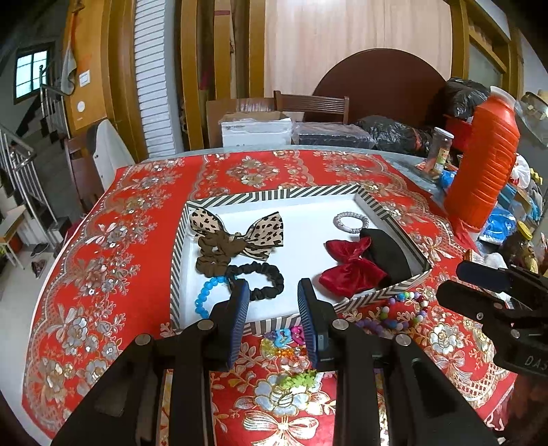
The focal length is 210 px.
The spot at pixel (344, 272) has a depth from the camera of 9.9 inches.
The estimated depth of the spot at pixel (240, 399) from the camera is 6.0 inches.
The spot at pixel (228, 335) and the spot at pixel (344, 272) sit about 8.0 inches from each other.
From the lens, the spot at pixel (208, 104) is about 35.3 inches away.
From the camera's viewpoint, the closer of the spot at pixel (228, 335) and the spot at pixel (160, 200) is the spot at pixel (228, 335).
